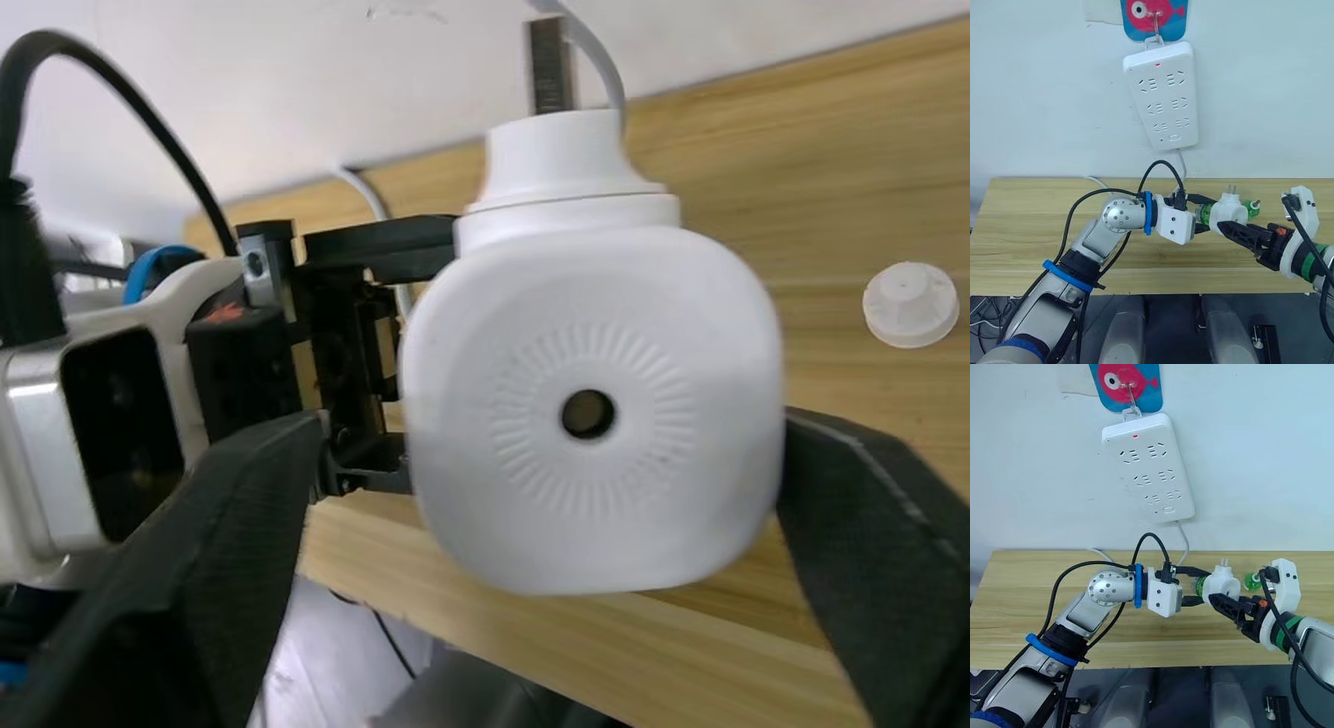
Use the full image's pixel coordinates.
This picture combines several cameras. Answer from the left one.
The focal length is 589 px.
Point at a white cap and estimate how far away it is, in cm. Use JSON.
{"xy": [910, 302], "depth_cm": 20.3}
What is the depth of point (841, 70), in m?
0.243
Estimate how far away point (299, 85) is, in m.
0.349
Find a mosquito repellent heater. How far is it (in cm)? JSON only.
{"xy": [593, 419], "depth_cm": 8.7}
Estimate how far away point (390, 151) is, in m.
0.415
